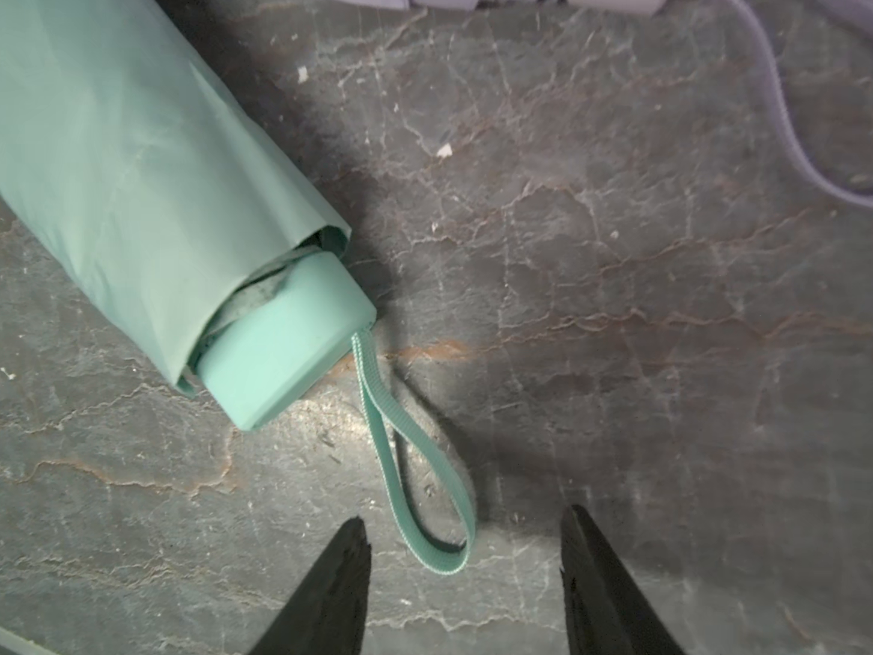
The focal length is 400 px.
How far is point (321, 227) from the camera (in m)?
0.103
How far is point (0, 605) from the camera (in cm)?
18.6
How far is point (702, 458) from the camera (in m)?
0.113
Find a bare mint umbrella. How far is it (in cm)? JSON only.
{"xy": [176, 215], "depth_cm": 9.8}
